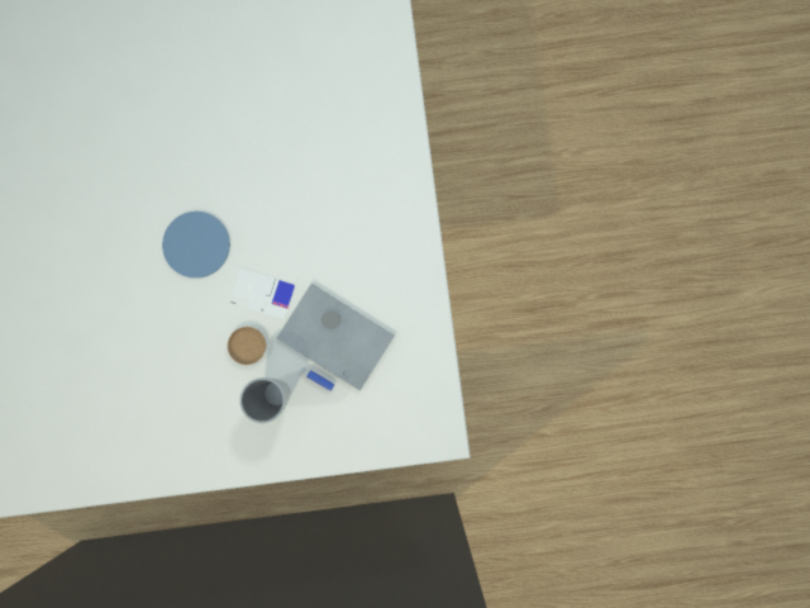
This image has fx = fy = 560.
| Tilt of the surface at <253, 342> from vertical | 90 degrees |
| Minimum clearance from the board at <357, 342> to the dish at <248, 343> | 1.6 cm |
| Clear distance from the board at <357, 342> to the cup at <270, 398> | 4.7 cm |
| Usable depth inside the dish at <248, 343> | 0.8 cm |
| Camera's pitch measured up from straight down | 3 degrees |
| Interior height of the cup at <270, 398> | 8.2 cm |
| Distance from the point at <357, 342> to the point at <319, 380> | 7.8 cm |
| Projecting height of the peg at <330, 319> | 0.7 cm |
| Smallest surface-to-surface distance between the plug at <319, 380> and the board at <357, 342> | 1.1 cm |
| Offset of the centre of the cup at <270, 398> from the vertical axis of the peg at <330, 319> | 13.4 cm |
